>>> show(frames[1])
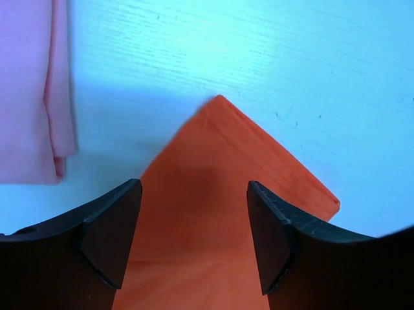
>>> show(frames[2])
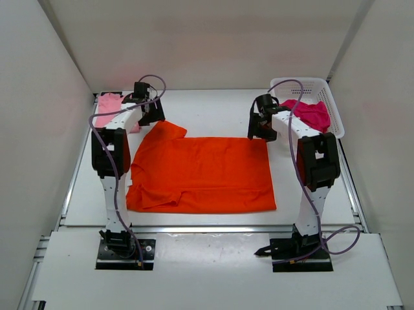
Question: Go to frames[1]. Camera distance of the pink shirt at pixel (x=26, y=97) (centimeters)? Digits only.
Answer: 13.9

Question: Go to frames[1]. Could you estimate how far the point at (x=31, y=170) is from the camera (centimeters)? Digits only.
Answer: 15.3

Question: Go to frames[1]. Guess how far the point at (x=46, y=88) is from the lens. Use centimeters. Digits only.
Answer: 14.4

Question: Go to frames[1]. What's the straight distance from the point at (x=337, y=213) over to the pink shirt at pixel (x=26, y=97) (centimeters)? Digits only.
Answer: 25.5

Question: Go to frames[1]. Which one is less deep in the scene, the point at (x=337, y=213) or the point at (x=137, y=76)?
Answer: point at (x=137, y=76)

